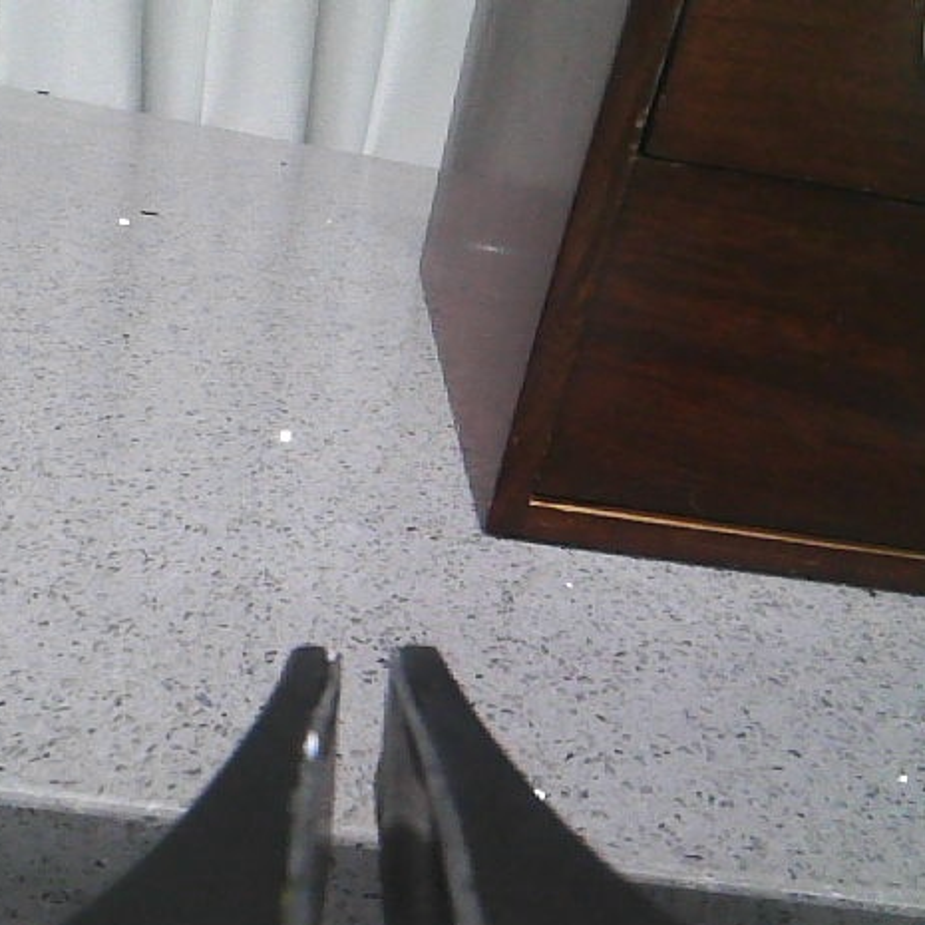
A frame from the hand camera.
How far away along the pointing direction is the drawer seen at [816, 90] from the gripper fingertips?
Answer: 155 millimetres
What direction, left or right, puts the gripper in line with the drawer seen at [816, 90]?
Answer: Right
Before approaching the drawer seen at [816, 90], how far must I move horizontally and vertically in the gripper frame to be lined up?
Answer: Right by 111 millimetres and up by 66 millimetres
